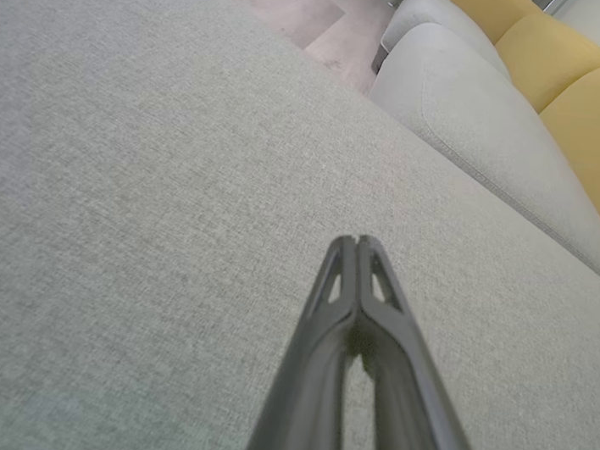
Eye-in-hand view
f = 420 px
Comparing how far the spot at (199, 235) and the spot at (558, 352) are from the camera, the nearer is the spot at (199, 235).
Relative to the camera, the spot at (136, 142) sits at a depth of 20 cm.
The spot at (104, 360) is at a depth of 14 cm.
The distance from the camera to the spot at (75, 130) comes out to 19 cm.
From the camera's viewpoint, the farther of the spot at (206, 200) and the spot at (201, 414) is the spot at (206, 200).
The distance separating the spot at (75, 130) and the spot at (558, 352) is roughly 32 cm.
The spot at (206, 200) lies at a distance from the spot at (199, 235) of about 2 cm.
